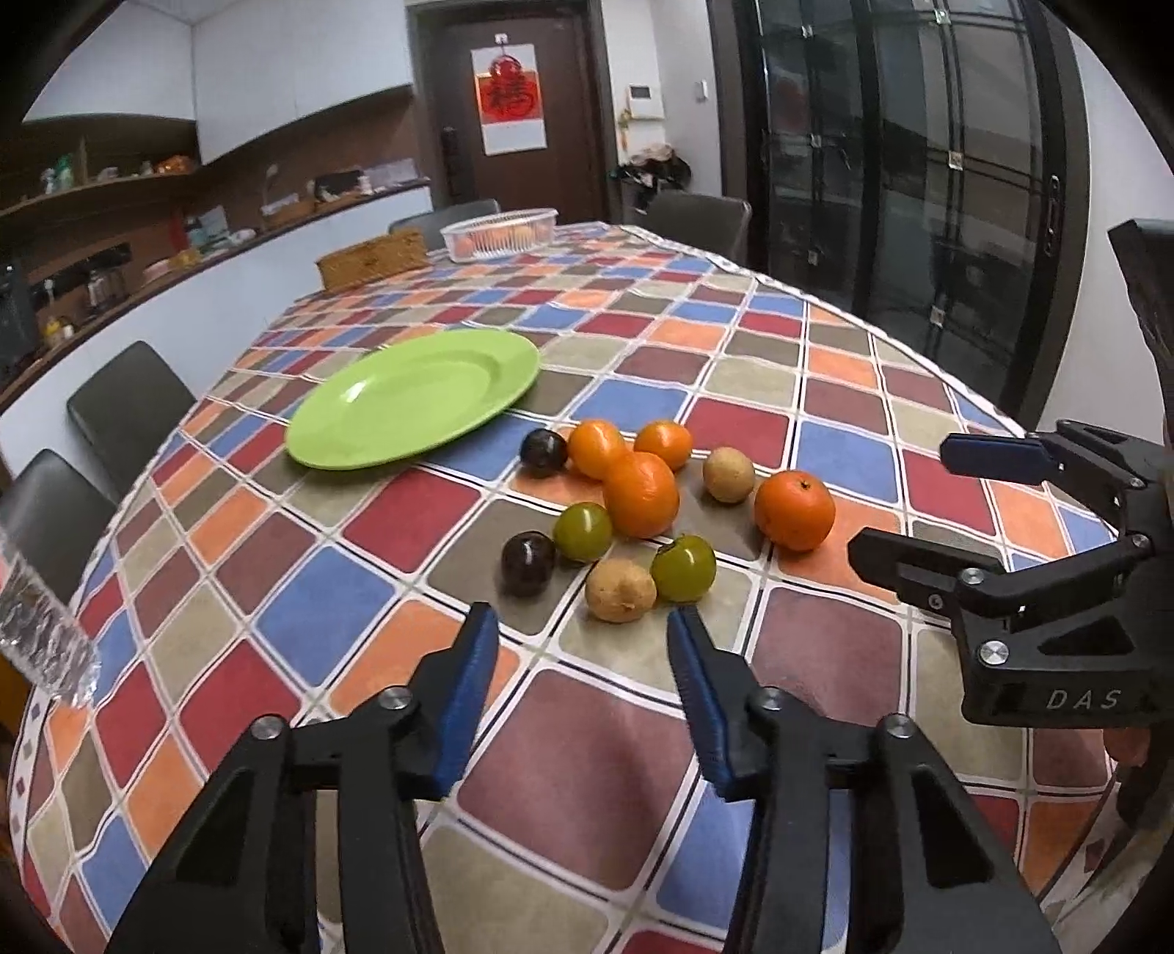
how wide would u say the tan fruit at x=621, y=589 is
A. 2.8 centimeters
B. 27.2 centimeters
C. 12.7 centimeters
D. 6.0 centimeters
A
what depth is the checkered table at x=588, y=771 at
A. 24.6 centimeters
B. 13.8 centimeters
B
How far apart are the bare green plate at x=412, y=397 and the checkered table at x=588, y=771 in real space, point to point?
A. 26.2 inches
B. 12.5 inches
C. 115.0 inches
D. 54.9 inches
B
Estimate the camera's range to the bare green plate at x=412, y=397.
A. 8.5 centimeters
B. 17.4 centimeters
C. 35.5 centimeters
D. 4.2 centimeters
C
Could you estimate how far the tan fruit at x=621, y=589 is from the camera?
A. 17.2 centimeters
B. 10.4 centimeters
A
